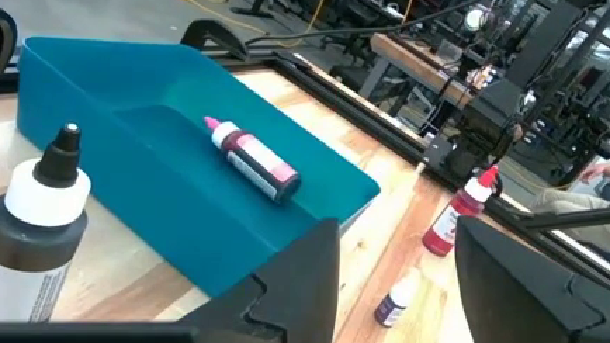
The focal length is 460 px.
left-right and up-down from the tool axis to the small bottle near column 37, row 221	Left 13.5 centimetres, then down 2.6 centimetres
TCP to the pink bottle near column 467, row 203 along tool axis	38.0 centimetres
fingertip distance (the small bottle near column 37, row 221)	15.0 centimetres
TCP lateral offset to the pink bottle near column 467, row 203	Right 11.1 centimetres
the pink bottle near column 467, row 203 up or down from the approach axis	Down
